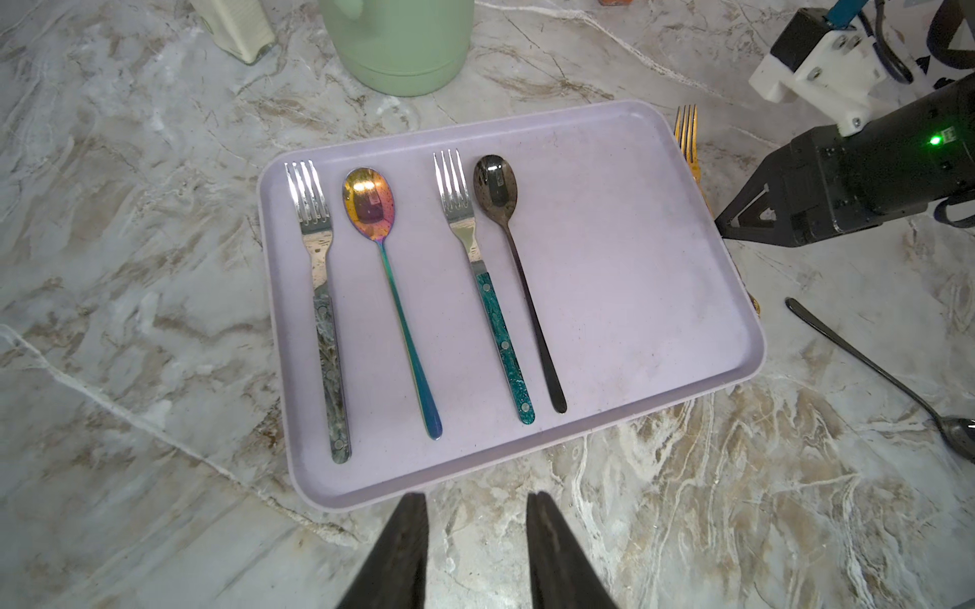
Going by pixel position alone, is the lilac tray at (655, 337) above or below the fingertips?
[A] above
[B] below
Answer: [A]
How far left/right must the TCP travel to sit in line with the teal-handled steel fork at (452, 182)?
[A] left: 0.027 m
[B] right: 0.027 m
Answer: [A]
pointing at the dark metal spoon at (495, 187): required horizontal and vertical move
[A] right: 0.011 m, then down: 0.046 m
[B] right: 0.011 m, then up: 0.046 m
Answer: [B]
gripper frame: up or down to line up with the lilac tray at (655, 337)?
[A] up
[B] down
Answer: [B]
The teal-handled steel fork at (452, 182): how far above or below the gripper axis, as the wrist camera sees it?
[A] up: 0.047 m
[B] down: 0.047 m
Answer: [A]
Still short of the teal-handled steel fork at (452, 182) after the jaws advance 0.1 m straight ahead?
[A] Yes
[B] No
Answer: [A]
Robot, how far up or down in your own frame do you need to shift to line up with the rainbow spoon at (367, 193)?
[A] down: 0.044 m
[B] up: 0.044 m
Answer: [B]
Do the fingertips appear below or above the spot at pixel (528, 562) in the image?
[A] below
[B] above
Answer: [B]
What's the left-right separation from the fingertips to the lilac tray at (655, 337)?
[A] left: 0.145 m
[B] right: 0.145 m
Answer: [B]
